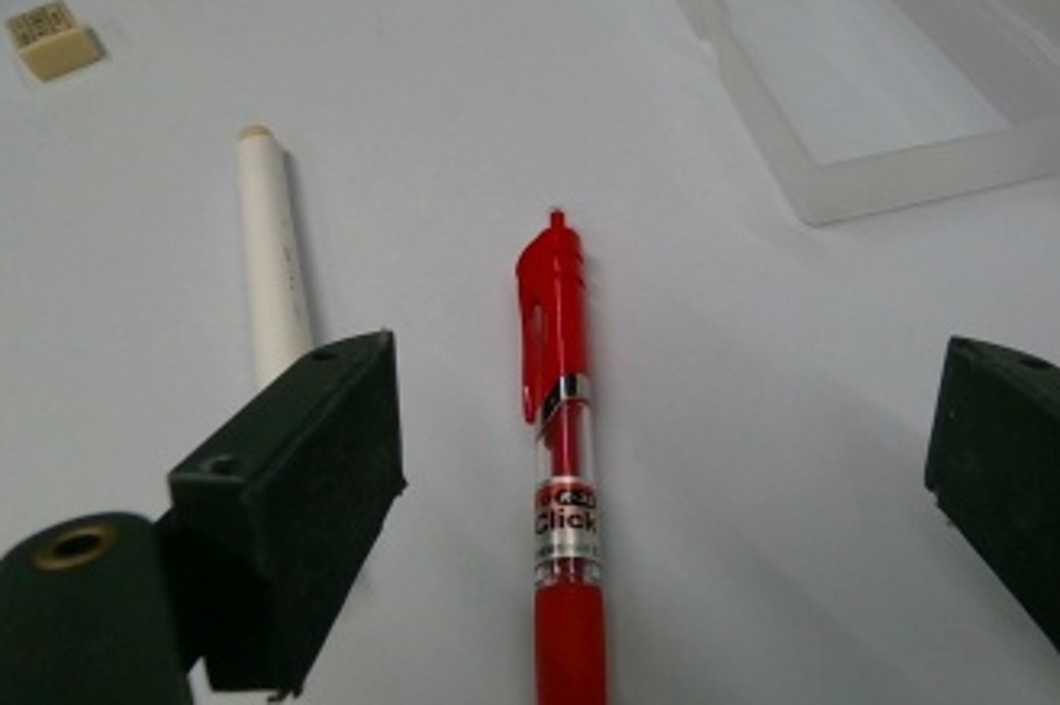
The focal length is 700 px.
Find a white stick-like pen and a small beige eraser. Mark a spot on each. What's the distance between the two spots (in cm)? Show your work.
White stick-like pen: pixel (281, 320), depth ~ 16.2 cm
Small beige eraser: pixel (56, 46), depth ~ 25.7 cm
Difference across the image ~ 16.2 cm
Depth difference = 25.7 - 16.2 = 9.5 cm
Total distance = sqrt(difference across the image**2 + depth difference**2) = sqrt(16.2**2 + 9.5**2) = 18.8 cm
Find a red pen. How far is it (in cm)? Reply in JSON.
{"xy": [555, 387], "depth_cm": 14.0}
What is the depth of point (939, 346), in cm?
14.8
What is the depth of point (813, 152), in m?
0.189
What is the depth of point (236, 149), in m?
0.203
